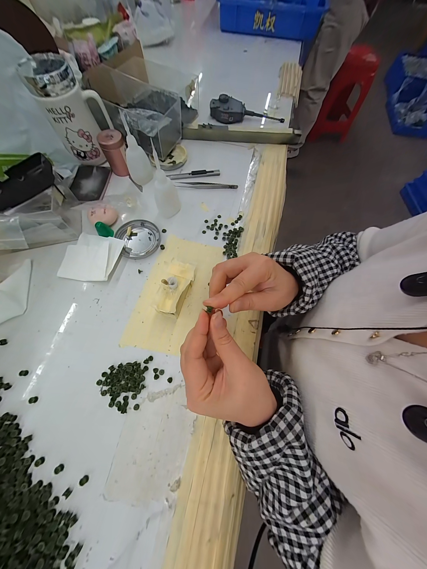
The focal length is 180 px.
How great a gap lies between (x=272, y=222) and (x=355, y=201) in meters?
1.811

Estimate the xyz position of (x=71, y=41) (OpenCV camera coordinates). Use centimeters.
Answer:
(-28.5, -48.9, 36.6)

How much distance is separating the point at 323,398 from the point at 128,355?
0.245 meters

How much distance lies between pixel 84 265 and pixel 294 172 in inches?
67.66

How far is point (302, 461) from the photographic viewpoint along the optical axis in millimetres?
160

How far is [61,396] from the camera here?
24.2 cm

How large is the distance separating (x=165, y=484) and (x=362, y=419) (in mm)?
228

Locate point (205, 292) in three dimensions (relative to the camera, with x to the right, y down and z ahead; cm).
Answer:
(-1.4, 1.4, 30.1)

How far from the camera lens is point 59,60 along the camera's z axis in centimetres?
28.7

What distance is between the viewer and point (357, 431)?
14.3 centimetres

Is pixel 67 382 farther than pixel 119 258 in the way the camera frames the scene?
No

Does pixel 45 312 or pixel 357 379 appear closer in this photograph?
pixel 357 379

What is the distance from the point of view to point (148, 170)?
1.203 ft

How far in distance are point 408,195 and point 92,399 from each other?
2.300 meters

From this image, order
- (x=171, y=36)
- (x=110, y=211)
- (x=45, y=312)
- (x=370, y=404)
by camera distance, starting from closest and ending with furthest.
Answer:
(x=370, y=404) → (x=45, y=312) → (x=110, y=211) → (x=171, y=36)

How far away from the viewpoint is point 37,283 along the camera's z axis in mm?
297

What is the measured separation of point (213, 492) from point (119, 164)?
21.32 inches

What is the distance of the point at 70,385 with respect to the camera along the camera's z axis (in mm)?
246

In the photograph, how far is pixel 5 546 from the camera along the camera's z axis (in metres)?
0.179

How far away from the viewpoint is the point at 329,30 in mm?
973

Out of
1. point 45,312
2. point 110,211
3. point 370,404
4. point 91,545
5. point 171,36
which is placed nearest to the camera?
point 370,404

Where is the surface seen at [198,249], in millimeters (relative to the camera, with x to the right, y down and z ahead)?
(-28, -64, 329)
